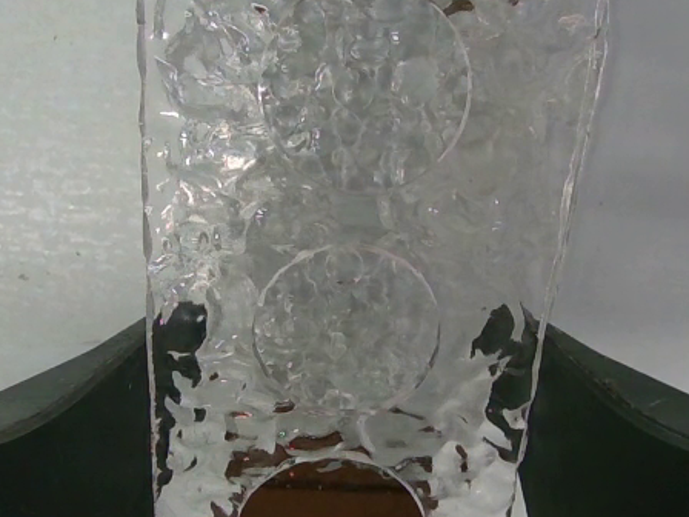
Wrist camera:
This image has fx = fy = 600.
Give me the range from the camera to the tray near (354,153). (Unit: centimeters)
10.5
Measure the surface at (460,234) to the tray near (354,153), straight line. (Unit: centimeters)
2.5
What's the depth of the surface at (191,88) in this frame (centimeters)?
10.2
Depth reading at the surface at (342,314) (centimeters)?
11.2
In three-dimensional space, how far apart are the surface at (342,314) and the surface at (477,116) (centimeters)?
4.3
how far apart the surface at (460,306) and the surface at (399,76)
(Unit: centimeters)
4.4
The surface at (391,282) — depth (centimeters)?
11.1
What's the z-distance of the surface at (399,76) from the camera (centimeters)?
10.1
